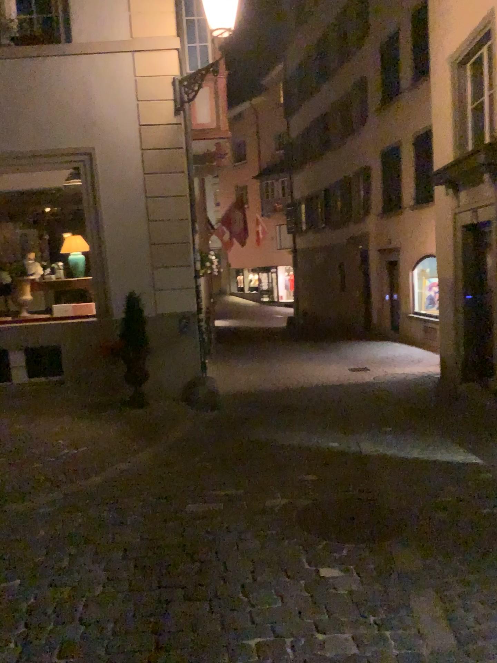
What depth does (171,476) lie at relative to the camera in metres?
4.62

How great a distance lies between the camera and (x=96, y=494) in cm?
424

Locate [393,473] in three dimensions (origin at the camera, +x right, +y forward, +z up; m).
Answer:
(1.18, 4.45, -1.21)

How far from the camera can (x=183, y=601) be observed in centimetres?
270

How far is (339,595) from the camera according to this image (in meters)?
2.72

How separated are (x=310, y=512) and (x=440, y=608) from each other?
4.22 ft

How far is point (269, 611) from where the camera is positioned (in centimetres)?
258

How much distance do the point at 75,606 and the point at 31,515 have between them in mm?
1336

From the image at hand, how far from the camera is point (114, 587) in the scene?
2844mm

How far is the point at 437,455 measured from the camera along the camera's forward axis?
465 cm

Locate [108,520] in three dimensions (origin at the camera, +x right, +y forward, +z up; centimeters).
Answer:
(-93, 370, -132)

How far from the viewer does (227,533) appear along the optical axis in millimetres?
3477

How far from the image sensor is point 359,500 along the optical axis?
157 inches

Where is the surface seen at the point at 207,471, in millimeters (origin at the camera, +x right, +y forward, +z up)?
(-345, 4711, -1257)
